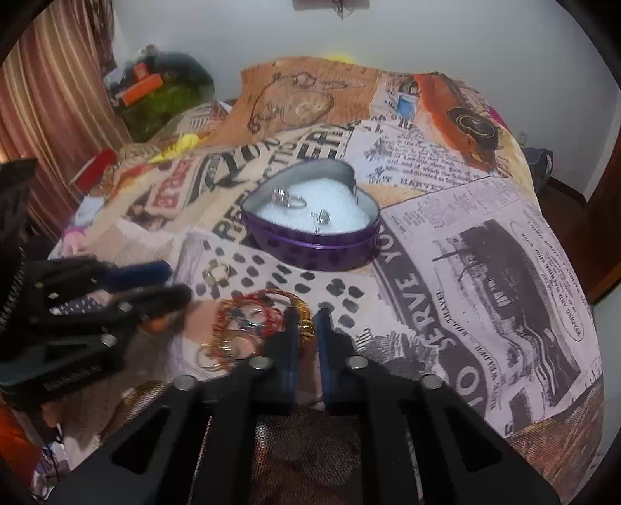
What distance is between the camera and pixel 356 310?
144 millimetres

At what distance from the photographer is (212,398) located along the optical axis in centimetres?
6.1

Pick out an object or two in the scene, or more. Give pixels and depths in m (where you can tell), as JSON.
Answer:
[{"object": "purple heart-shaped tin", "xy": [311, 225]}, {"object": "silver ring", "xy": [289, 198]}, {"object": "gold chain", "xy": [305, 321]}, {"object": "bedspread", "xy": [481, 239], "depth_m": 0.160}]

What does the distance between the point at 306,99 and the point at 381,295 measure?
0.536m

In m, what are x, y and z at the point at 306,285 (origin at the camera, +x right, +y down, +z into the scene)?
(0.002, 0.019, 0.161)

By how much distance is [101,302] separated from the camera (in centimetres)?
16.9

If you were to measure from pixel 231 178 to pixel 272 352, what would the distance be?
217 mm

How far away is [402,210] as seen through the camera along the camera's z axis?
0.194m

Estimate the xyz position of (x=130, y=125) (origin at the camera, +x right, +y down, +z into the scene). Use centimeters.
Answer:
(-121.8, -92.9, 118.4)

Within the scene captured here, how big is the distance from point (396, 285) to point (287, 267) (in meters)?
0.077

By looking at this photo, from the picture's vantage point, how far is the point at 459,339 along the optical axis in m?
0.114

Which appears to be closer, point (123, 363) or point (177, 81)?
point (123, 363)

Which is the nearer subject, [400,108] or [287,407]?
[287,407]

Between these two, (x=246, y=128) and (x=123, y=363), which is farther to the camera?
(x=246, y=128)

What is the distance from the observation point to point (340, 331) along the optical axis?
0.135 m

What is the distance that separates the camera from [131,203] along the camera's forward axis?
26.5 centimetres

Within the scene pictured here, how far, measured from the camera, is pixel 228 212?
207 mm

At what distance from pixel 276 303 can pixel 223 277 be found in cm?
4.9
